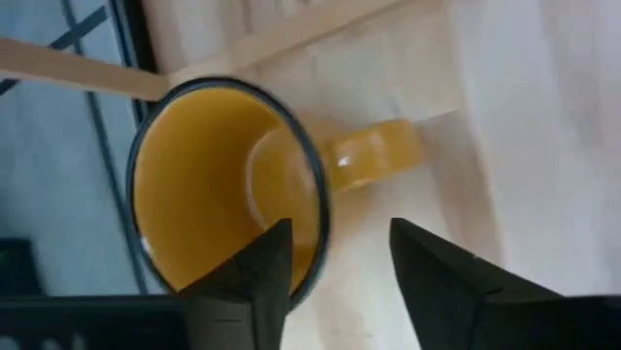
Is pixel <571, 103> nearer than 11 centimetres to the camera or not? True or false?
=> False
How far from the camera would you say the yellow mug at <228, 180> is?
=> 20.9 centimetres
I'm trying to figure out if pixel <552, 208> or pixel <404, 284> is closer to the camera. Which?
=> Pixel <404, 284>
